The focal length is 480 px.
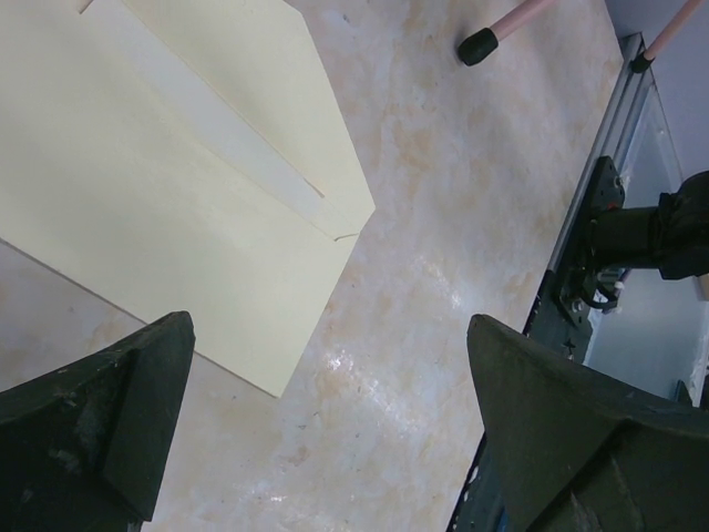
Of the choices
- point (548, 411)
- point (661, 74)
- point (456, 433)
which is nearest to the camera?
point (548, 411)

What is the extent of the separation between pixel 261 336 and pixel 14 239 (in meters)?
0.120

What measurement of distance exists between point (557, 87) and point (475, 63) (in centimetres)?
16.8

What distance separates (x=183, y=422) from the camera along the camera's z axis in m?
0.220

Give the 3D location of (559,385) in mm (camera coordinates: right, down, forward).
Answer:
(38, 22, 92)

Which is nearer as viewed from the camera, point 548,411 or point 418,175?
point 548,411

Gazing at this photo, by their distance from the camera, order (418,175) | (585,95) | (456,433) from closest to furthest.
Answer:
(418,175), (456,433), (585,95)

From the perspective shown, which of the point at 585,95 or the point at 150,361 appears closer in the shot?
the point at 150,361

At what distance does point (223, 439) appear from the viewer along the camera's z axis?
0.234 m

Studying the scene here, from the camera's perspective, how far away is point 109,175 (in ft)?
0.640

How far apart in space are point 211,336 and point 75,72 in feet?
0.419

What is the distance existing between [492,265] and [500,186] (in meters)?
0.067

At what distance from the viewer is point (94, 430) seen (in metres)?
0.086

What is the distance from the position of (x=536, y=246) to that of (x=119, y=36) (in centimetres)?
38.6

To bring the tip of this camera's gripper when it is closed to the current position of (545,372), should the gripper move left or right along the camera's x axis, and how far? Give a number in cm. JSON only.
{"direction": "right", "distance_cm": 4.7}

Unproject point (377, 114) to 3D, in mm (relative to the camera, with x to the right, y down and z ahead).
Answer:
(14, -97, 308)

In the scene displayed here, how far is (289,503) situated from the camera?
26.4cm

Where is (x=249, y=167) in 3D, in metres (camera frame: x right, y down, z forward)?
(-0.054, -0.050, 0.242)

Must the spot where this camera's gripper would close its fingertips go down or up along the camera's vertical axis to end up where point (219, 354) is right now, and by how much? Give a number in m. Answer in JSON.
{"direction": "down", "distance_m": 0.024}

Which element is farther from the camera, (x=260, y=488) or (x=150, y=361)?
(x=260, y=488)

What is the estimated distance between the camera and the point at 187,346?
0.143 metres

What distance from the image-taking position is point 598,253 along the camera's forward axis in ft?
1.646

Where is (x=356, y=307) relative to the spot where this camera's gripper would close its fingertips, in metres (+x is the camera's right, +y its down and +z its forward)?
(0.009, 0.006, 0.148)

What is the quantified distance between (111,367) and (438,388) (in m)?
0.292

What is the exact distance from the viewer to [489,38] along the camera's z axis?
13.88 inches

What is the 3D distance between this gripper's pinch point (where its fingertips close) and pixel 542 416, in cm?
6.9

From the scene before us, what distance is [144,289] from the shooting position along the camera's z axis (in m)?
0.206
